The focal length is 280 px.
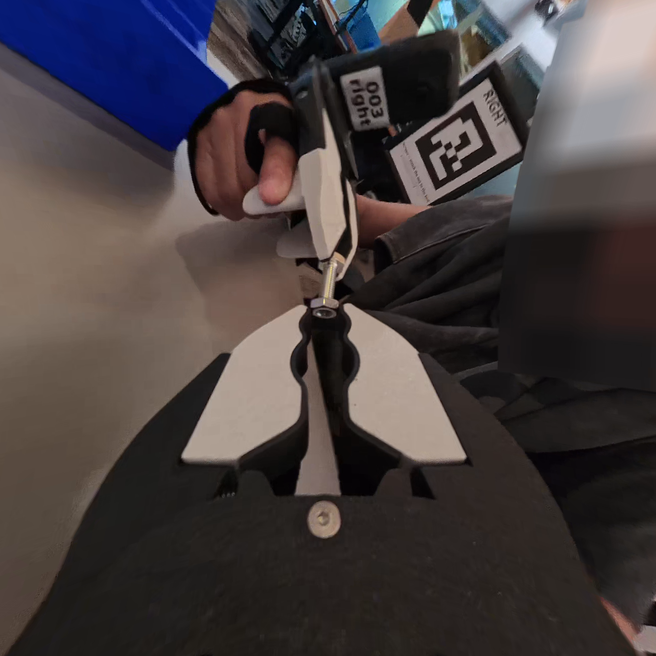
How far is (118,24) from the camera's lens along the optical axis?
20.7 cm

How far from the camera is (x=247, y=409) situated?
2.92 inches

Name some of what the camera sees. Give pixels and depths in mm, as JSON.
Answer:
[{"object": "dark sleeve", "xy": [461, 284], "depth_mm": 430}, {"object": "small silver hex nut", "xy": [324, 304], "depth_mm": 133}]

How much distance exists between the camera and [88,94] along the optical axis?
245 mm

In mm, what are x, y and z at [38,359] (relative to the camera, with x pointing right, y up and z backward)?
(-165, -18, -157)

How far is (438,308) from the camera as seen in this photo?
408 millimetres

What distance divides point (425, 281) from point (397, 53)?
308 mm

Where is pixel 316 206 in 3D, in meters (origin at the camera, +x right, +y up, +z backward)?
(-0.006, 0.062, -0.140)

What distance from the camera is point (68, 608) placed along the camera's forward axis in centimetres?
4.2

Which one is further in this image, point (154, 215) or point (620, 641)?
point (154, 215)

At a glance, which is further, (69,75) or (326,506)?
(69,75)

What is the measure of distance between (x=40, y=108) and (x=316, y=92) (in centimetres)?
22.8

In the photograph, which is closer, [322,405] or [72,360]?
[72,360]

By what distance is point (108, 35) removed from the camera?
8.33 inches

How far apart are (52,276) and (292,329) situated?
0.181 m

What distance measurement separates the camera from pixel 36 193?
18.8 centimetres

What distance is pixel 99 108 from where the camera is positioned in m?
0.256

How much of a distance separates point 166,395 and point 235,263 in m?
0.168
